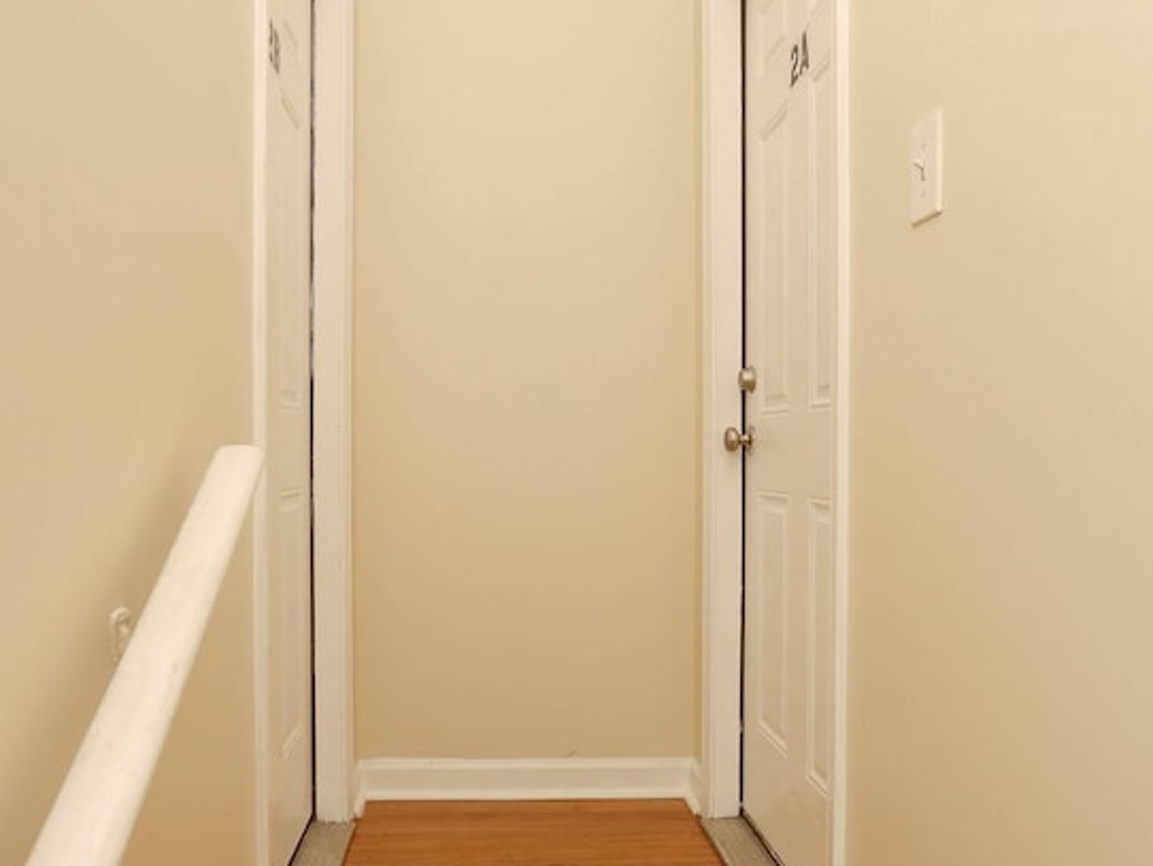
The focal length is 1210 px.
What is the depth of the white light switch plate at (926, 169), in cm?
148.2
